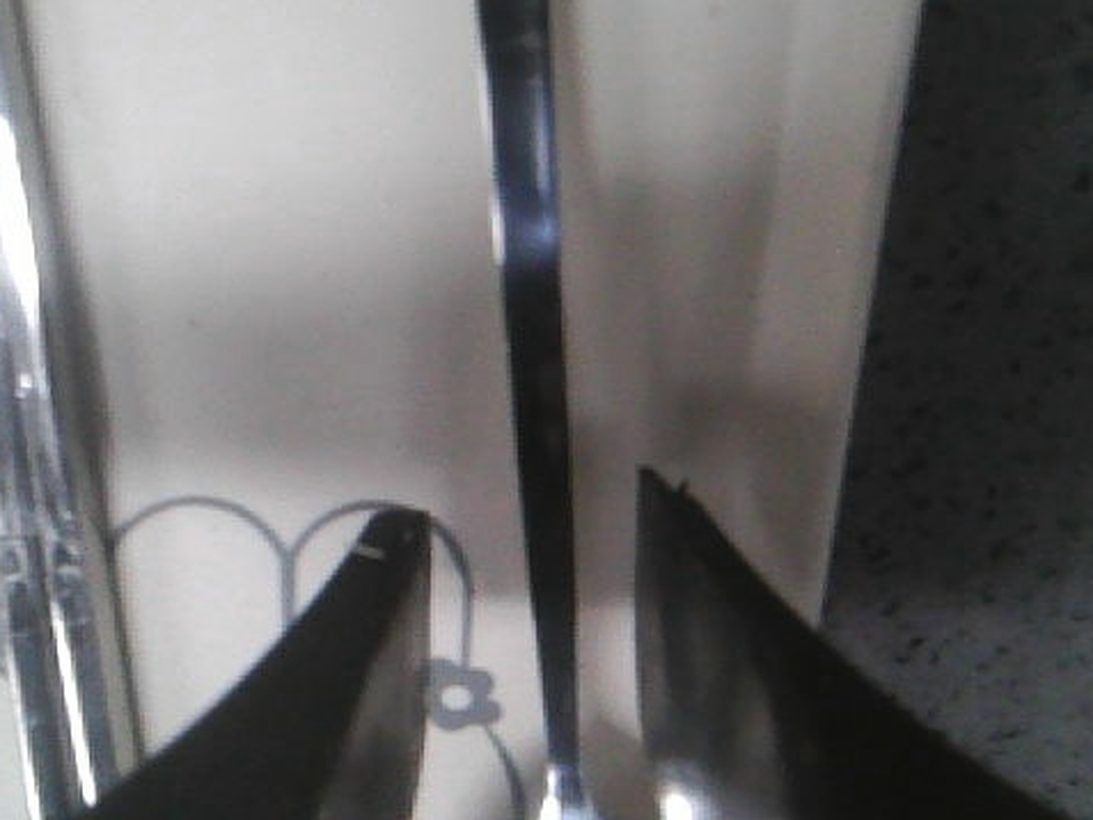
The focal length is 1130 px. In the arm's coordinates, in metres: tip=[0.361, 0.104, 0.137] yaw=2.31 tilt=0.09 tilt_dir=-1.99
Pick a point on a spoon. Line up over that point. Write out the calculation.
Spoon: pixel (537, 401)
Spot straight below the gripper: (550, 497)
Error right in the picture ≈ -0.001 m
Error up in the picture ≈ 0.013 m
Picture right, in the arm's axes = (cos(yaw), sin(yaw)) = (cos(2.31), sin(2.31)) = (-0.674, 0.739)
Picture up, in the arm's axes = (-sin(yaw), cos(yaw)) = (-0.739, -0.674)
Move = error right * picture right + error up * picture up = -0.001 * (-0.674, 0.739) + 0.013 * (-0.739, -0.674) = (-0.009, -0.010) m
Target = tip + move = (0.361, 0.104) + (-0.009, -0.010) = (0.352, 0.094) m
Distance to move = sqrt((-0.009)^2 + (-0.010)^2) = 0.013 m
Lined up before moving (within 0.02 m)? 0.013 < 0.02, so yes
